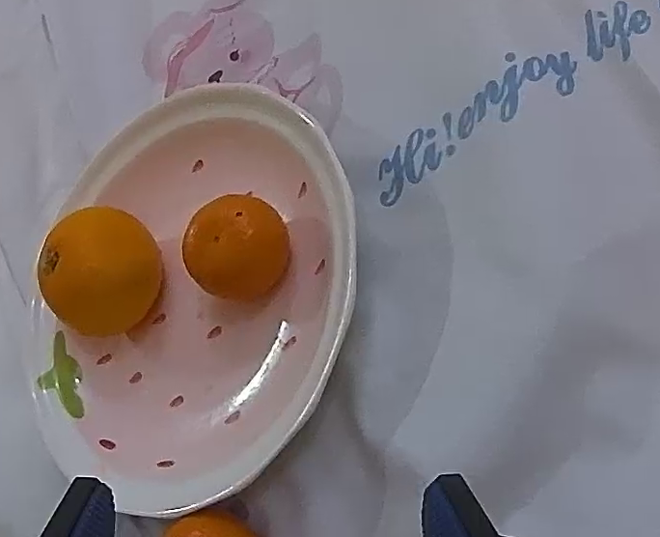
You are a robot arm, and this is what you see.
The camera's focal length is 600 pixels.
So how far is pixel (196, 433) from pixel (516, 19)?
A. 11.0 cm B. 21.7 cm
B
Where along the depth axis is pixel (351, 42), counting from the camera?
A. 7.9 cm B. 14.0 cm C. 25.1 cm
C
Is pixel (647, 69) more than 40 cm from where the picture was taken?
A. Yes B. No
B
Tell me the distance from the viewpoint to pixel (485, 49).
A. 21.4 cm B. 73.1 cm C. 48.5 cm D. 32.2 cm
A
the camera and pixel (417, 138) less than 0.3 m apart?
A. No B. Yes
B
